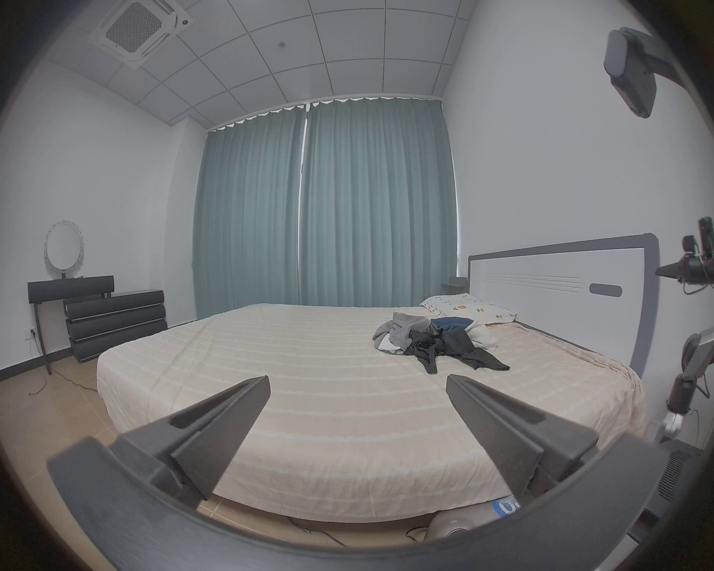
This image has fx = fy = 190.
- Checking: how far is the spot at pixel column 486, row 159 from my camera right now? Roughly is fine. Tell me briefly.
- Close to 1.2 meters.
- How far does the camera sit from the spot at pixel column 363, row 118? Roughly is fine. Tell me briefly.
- Its depth is about 1.8 meters.
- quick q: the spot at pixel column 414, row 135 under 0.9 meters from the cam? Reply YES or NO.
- NO
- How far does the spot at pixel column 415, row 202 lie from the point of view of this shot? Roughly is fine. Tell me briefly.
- Close to 1.9 meters.
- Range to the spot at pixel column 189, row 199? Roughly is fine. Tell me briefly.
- I'd say 2.0 meters.
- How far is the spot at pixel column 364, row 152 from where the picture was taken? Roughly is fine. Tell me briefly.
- The depth is 1.9 meters.
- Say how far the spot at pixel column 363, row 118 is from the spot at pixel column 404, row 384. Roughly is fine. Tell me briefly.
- It comes to 2.6 meters.
